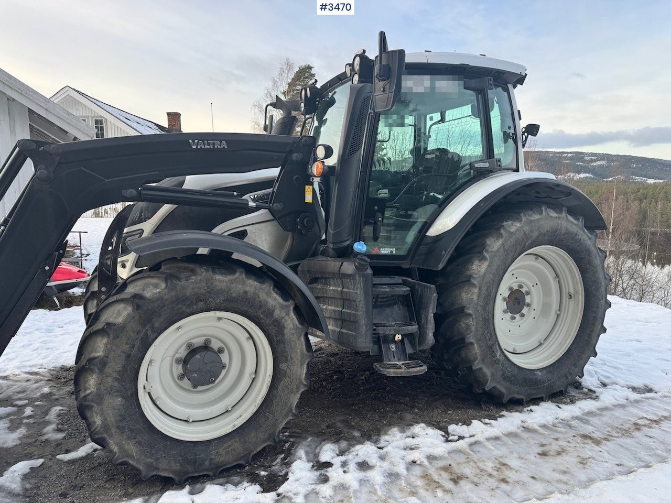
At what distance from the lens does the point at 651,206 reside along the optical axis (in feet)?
109

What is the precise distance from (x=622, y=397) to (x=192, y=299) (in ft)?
11.3

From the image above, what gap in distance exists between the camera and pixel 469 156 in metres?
3.57

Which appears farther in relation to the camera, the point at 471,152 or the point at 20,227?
the point at 471,152

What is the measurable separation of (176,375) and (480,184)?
2.52 meters

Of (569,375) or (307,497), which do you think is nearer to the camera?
(307,497)

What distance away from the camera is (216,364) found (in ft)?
8.29

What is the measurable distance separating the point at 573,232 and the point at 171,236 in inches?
119

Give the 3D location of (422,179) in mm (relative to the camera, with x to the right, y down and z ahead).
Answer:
(660, -541, 3412)

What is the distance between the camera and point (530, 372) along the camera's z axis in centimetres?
346

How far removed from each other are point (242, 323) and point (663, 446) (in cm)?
279

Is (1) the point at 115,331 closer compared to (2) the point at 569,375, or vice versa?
(1) the point at 115,331

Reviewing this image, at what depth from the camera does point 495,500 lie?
2.31 metres

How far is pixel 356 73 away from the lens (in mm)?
3160

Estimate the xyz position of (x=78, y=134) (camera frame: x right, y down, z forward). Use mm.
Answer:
(-4886, -2216, 8570)

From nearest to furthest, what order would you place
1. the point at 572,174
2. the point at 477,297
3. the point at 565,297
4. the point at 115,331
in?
the point at 115,331, the point at 477,297, the point at 565,297, the point at 572,174

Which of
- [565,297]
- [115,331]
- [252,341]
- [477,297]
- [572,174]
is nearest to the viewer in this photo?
[115,331]

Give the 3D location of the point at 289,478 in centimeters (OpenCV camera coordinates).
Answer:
(-25, 122, 242)

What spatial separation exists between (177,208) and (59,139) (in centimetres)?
850

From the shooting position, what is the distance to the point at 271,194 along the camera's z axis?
311 centimetres

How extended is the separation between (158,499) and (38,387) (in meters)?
2.13

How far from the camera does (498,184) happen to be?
336 cm

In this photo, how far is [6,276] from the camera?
7.98 ft
